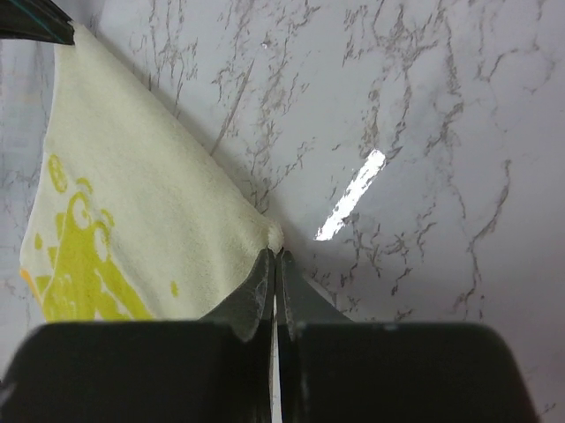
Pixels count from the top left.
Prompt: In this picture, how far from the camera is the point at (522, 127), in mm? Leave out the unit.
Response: 99

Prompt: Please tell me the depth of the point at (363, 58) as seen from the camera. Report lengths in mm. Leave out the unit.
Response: 126

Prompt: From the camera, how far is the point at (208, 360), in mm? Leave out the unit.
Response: 33

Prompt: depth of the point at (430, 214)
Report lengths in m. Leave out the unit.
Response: 0.116

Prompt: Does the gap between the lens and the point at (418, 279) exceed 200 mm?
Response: no

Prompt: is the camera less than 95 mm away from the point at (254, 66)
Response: no

